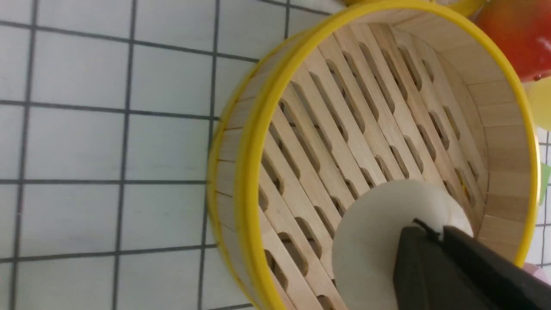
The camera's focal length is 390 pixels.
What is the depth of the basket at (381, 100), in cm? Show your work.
Physical size ≈ 22.3 cm
Edge pixels: (207, 192), (528, 112)
Size in pixels = √((528 − 207)² + (192 − 112)²) = 331 px
Depth = focal length × physical size / size in pixels = 390 × 22.3 / 331 = 26.3 cm
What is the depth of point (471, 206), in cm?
29.4
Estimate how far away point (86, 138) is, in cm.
21.1
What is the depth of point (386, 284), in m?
0.11
